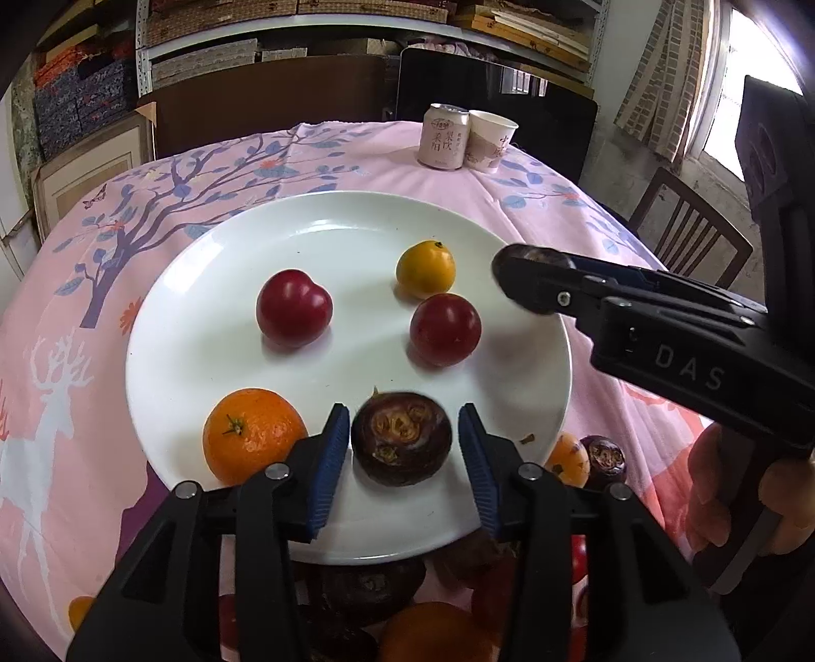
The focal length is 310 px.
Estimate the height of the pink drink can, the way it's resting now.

Approx. 82 millimetres.

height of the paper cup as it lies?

Approx. 80 millimetres.

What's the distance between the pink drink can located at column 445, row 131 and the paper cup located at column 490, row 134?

Approx. 65 millimetres.

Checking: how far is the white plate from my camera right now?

Approx. 160 millimetres.

